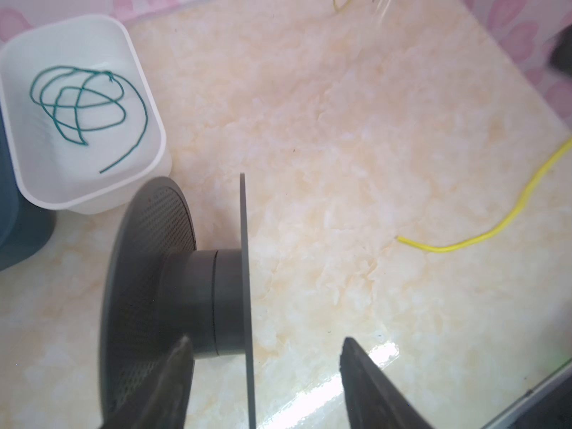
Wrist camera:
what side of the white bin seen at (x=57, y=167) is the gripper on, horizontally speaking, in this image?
Right
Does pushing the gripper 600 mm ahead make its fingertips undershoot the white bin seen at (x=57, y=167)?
No
